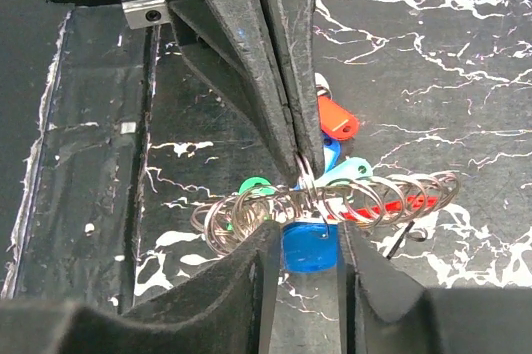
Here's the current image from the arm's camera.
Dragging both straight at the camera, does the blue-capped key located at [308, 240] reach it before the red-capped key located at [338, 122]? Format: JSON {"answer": "yes"}
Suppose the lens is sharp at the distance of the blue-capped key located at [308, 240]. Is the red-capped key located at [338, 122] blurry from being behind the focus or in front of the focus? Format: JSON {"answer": "behind the focus"}
